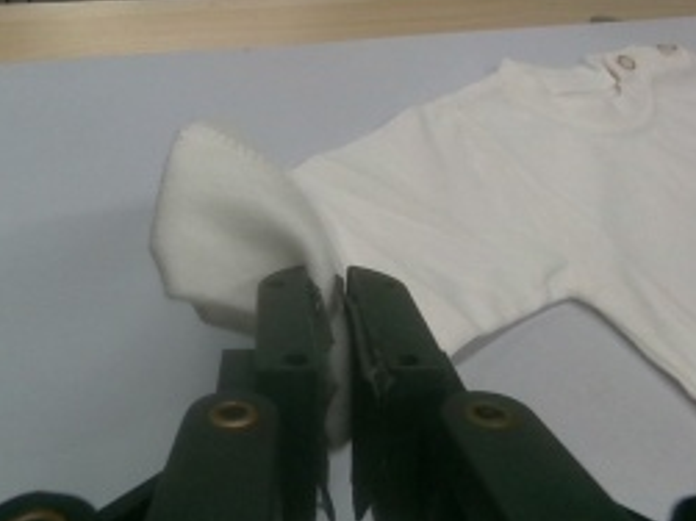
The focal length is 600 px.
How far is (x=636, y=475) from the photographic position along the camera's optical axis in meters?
0.214

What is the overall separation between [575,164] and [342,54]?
14.0 centimetres

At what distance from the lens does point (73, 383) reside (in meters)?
0.177

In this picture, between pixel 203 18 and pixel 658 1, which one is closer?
pixel 203 18

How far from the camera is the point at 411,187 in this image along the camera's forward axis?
0.934ft

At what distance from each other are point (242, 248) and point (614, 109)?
1.051 ft

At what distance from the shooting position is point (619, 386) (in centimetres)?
23.9

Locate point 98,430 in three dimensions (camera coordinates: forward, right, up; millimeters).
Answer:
(170, -74, -51)

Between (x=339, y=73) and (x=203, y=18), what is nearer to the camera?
(x=339, y=73)

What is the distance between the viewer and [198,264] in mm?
122

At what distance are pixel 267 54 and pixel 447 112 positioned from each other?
0.337 feet

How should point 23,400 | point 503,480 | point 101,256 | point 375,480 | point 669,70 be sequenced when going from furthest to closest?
point 669,70 > point 101,256 > point 23,400 > point 375,480 > point 503,480

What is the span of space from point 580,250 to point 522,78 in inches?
5.36

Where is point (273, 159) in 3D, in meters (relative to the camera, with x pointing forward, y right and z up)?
(0.274, -0.035, 0.046)

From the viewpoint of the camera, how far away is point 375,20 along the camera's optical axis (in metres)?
0.438

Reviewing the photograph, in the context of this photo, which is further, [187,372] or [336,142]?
[336,142]

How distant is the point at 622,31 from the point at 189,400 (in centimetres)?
43.6

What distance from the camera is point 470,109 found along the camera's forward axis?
1.111ft

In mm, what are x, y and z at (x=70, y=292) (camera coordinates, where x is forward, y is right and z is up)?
(198, -96, -11)

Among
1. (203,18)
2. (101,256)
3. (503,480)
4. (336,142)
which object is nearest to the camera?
(503,480)

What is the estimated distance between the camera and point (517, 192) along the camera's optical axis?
0.300m

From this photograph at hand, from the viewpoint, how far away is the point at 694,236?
0.314m
